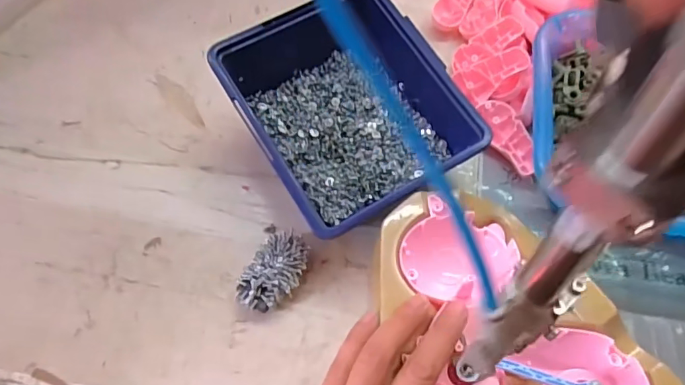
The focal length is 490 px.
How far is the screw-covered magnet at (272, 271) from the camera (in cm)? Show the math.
Opposite edges: (300, 235), (249, 308)
Physical size: about 6.1 cm
Size in the image = sqrt((300 - 249)^2 + (308 - 235)^2) = 89 px
Depth = focal length * physical size / size in the image = 490 * 6.1 / 89 = 33.6 cm
